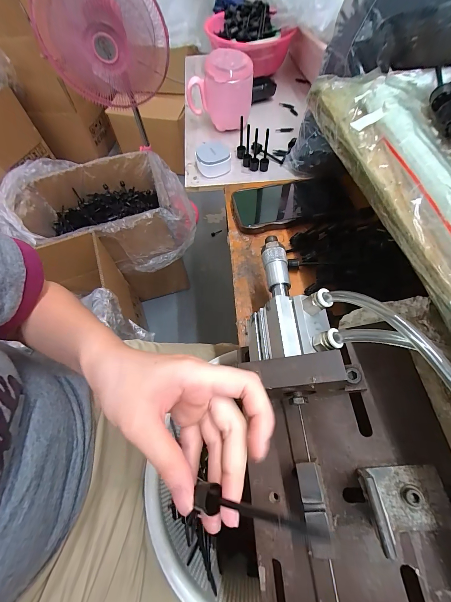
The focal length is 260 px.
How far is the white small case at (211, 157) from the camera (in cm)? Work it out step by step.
Edge pixels: (213, 141), (213, 178)
True size ≈ 6.2 cm
Apparent size = 178 - 141 = 37 px
Depth = focal length * true size / apparent size = 260 * 6.2 / 37 = 43.6 cm
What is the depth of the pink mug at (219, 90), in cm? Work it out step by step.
Edge pixels: (221, 48), (221, 132)
True size ≈ 14.9 cm
Apparent size = 132 - 48 = 84 px
Depth = focal length * true size / apparent size = 260 * 14.9 / 84 = 46.1 cm
